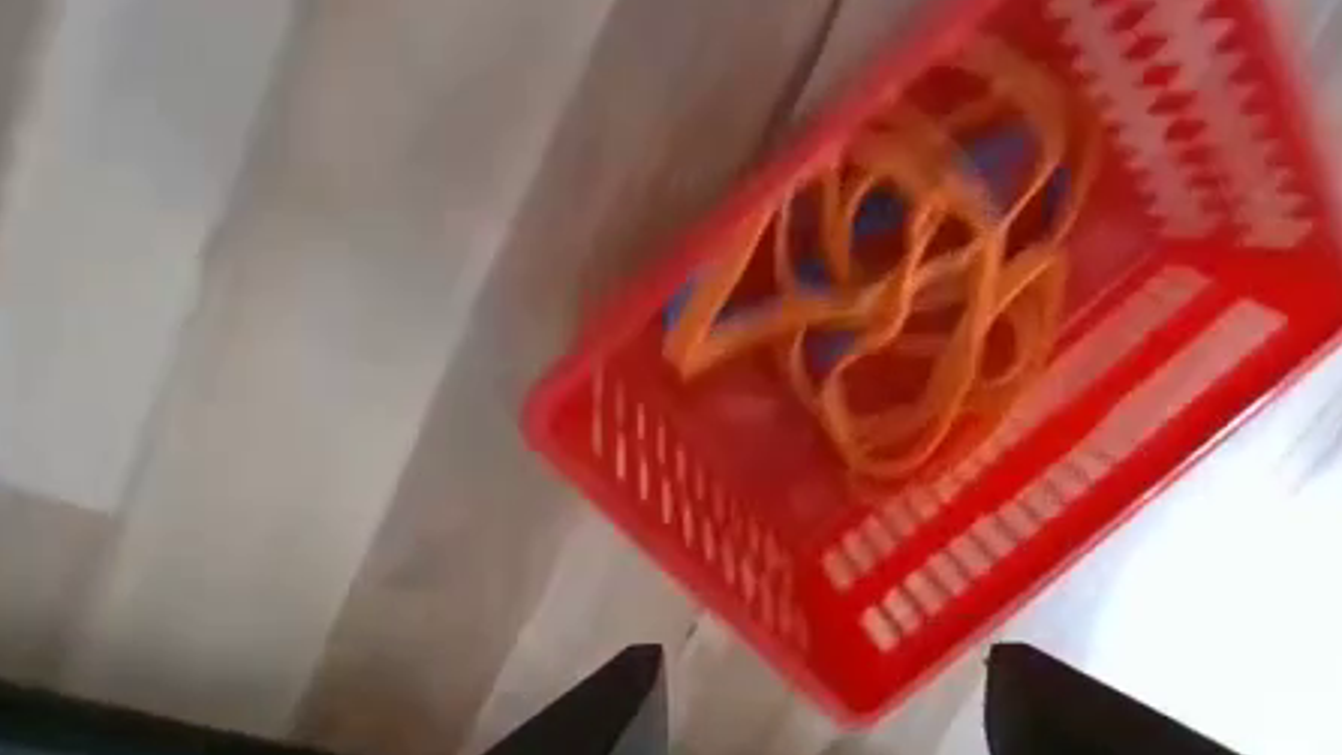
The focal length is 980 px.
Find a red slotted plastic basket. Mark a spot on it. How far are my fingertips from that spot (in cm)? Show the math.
Where the fingertips would meet: at (846, 677), depth: about 10.9 cm
Red slotted plastic basket: at (865, 585), depth: about 25.7 cm
Ahead = object depth - fingertip depth = 25.7 - 10.9 = 14.8 cm
Right of the fingertips: about 1.9 cm
Down from the fingertips: about 0.1 cm
Straight-line distance = sqrt(ahead^2 + right^2 + down^2) = sqrt(14.8^2 + 1.9^2 + 0.1^2) = 14.9 cm
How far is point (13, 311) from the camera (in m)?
0.202
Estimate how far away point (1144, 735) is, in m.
0.080
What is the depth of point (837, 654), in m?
0.243
